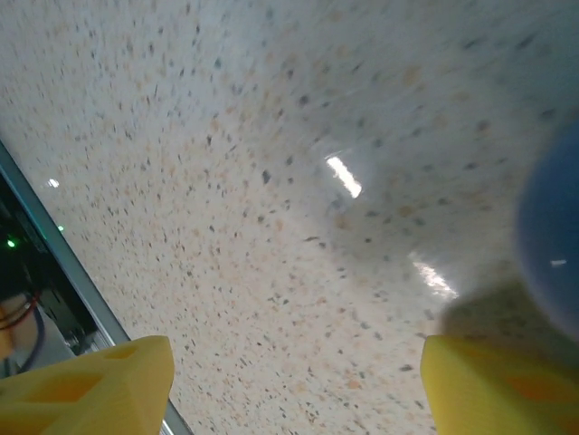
[request] Give me the range from the camera to point (382, 328).
A. 11 cm
B. 23 cm
[reply] A
[request] Relative to the camera, is point (388, 33) nearer than point (230, 256)?
A. No
B. Yes
[reply] B
[request] the camera and point (189, 53) less than 5 cm apart?
A. No
B. Yes
[reply] A
[request] Depth reading at point (340, 253)?
A. 3 cm
B. 11 cm
C. 5 cm
D. 1 cm
[reply] B
